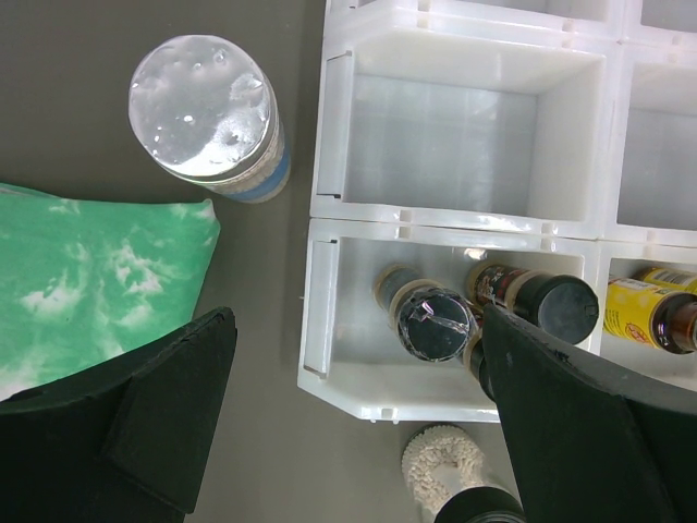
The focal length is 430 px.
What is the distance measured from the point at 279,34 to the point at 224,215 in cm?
13.9

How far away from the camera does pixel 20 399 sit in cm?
7.2

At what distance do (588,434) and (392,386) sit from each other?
0.217 meters

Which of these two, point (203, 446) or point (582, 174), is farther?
point (582, 174)

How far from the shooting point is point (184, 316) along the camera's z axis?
0.935 feet

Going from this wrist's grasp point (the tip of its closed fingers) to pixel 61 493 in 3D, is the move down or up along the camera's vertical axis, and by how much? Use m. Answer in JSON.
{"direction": "down", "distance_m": 0.017}

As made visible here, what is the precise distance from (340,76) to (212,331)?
0.680 feet

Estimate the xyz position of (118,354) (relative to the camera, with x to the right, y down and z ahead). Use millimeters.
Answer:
(-157, 62, 282)

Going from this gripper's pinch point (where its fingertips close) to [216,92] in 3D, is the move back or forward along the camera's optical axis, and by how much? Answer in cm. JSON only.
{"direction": "forward", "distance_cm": 1.9}

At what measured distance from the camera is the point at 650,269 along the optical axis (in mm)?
322

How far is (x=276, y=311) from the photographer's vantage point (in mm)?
325

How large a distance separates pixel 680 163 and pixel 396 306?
0.285 m

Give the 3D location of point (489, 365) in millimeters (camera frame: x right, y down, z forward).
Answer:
(45, 34, 141)

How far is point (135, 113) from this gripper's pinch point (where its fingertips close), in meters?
0.117

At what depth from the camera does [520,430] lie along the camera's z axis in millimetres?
114

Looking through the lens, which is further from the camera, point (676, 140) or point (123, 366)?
point (676, 140)

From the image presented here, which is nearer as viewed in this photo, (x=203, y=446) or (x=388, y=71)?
(x=203, y=446)

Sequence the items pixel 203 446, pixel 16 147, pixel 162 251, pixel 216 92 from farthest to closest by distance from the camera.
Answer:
1. pixel 16 147
2. pixel 162 251
3. pixel 216 92
4. pixel 203 446

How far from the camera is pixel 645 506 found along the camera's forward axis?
0.067 meters

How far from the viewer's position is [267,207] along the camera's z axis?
31.9 cm

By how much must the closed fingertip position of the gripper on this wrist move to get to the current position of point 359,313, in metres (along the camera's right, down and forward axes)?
(0.004, 0.020, 0.181)

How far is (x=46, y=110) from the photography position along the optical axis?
29.7 cm

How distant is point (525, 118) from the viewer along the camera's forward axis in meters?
0.332

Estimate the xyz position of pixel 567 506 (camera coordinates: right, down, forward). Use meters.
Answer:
(0.045, 0.051, 0.088)

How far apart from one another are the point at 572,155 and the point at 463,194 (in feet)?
0.265

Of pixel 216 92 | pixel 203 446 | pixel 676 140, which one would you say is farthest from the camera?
pixel 676 140

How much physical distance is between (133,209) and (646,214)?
0.388m
